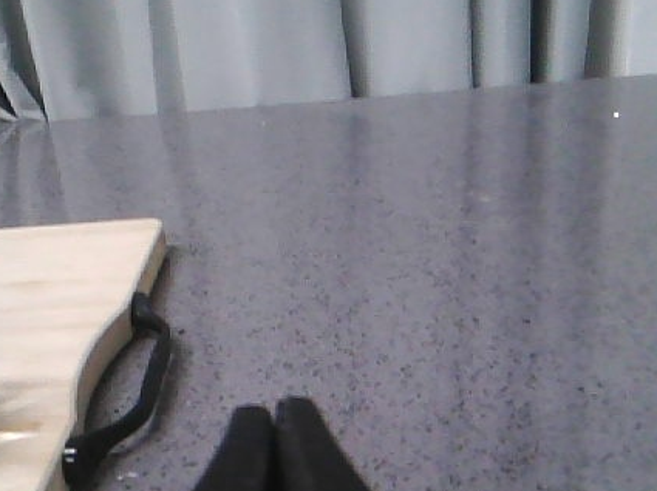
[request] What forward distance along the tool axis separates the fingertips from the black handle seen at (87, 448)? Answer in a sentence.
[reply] Depth-wise, along the approach, the black handle seen at (87, 448) lies in front of the fingers by 107 millimeters.
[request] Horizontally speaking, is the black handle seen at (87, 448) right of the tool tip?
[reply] no
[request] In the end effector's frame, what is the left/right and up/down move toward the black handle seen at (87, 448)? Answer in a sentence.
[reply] To center the black handle seen at (87, 448) on the tool axis, the gripper moves 61 millimeters left and 73 millimeters down.
